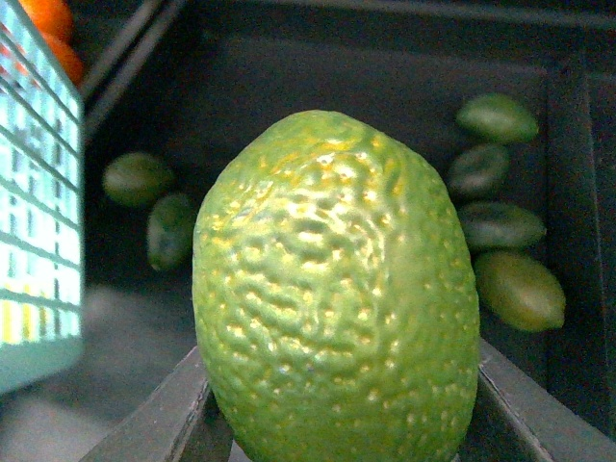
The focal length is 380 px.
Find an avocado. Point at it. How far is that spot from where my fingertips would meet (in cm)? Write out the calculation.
Where the fingertips would meet: pixel (338, 321), depth ≈ 10.0 cm
Avocado: pixel (337, 290), depth ≈ 6.0 cm
Ahead = object depth - fingertip depth = 6.0 - 10.0 = -4.0 cm
Right of the fingertips ≈ -0.3 cm
Down from the fingertips ≈ -1.4 cm
Straight-line distance = sqrt(ahead^2 + right^2 + down^2) = sqrt((-4.0)^2 + (-0.3)^2 + (-1.4)^2) = 4.2 cm
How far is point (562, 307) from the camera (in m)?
0.350
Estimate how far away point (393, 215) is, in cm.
6.3
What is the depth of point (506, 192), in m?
0.454
